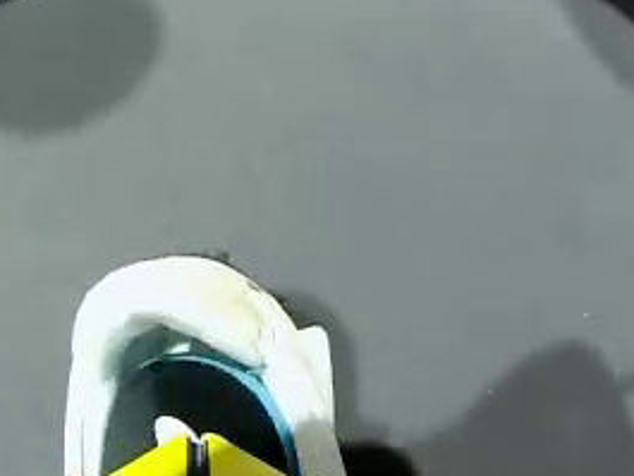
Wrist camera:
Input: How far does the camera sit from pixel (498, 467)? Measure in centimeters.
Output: ~20.5 centimeters
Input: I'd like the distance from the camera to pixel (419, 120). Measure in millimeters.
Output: ~267 millimeters
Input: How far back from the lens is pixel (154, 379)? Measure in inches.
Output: ~5.0 inches
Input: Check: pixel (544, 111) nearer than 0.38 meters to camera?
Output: yes
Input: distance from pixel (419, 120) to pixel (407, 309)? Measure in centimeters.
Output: ~10.3 centimeters
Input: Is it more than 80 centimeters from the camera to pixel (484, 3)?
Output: no
